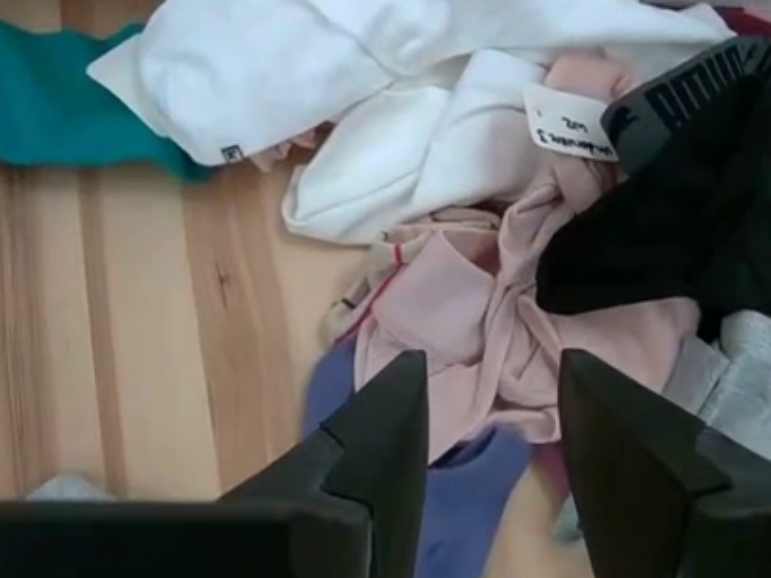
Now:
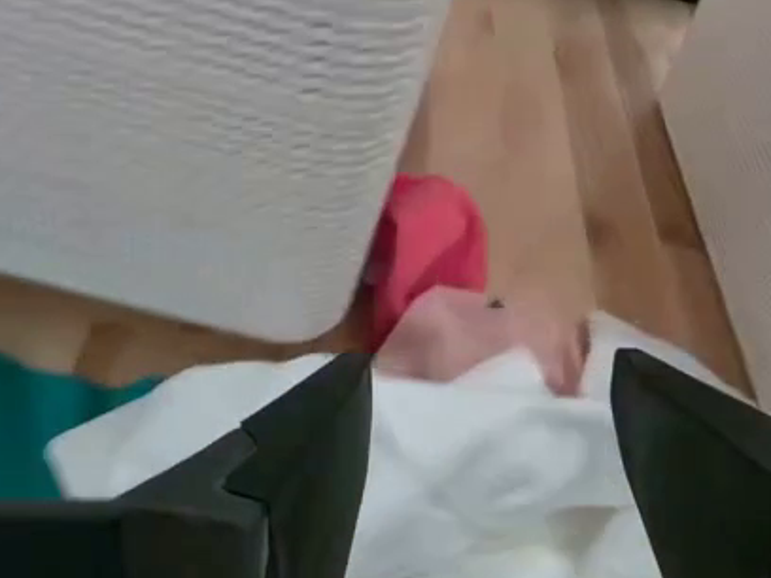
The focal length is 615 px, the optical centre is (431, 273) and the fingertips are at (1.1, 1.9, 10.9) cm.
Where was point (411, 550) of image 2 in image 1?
[358, 83]
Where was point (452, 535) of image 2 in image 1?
[379, 74]
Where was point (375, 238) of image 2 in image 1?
out of view
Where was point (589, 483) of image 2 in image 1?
[453, 36]
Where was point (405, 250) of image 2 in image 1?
out of view
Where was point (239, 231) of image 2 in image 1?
out of view
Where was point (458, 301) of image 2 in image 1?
out of view
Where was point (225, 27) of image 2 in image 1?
out of view
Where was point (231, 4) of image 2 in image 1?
out of view
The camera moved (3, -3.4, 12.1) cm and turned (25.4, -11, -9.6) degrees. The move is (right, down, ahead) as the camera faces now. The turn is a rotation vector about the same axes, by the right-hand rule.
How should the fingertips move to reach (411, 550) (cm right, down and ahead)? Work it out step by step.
Same point in image 1: (358, 83)
Lens distortion: small
Corrected for the turn = (358, 83) rotated by (-25.4, 11, 9.6) degrees = (487, 362)
Disparity in y = 362 − 550 = -188 px
Pixels from centre = 362 − 273 = 89 px
Depth = (focal length × move down − pixels from centre × move ahead) ÷ disparity = (615 × (-3.4) − 89 × 12.1) ÷ (-188) = (-2091 − 1076.9) ÷ (-188) = -3167.9 ÷ (-188) = 16.9 cm
Right of the camera = (x − centre x) × depth ÷ focal length = (411 − 431) × 16.9 ÷ 615 = -0.5 cm
Down from the camera = (y − centre y) × depth ÷ focal length = (550 − 273) × 16.9 ÷ 615 = 7.6 cm
From the fingertips = (right, down, depth) − fingertips = (-0.5, 7.6, 16.9) − (1.1, 1.9, 10.9) = (-1.6, 5.7, 6.0) cm
Between the fingers? no
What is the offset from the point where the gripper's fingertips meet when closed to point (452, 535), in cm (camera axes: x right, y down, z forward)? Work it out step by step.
Same point in image 1: (379, 74)
Lens distortion: small
Corrected for the turn = (379, 74) rotated by (-25.4, 11, 9.6) degrees = (509, 357)
Disparity in y = 357 − 535 = -178 px
Pixels from centre = 357 − 273 = 84 px
Depth = (focal length × move down − pixels from centre × move ahead) ÷ disparity = (615 × (-3.4) − 84 × 12.1) ÷ (-178) = (-2091 − 1016.4) ÷ (-178) = -3107.4 ÷ (-178) = 17.5 cm
Right of the camera = (x − centre x) × depth ÷ focal length = (452 − 431) × 17.5 ÷ 615 = 0.6 cm
Down from the camera = (y − centre y) × depth ÷ focal length = (535 − 273) × 17.5 ÷ 615 = 7.5 cm
From the fingertips = (right, down, depth) − fingertips = (0.6, 7.5, 17.5) − (1.1, 1.9, 10.9) = (-0.5, 5.6, 6.6) cm
Between the fingers? no
